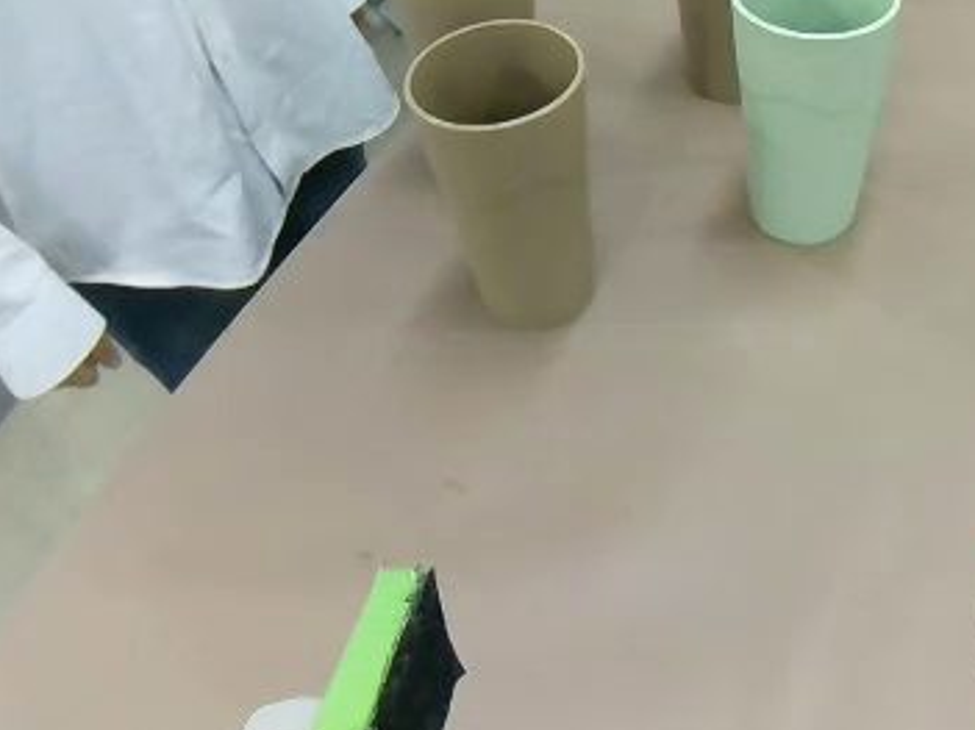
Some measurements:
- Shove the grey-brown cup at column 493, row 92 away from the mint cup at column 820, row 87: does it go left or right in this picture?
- Left
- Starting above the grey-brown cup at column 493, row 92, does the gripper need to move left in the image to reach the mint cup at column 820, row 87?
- No
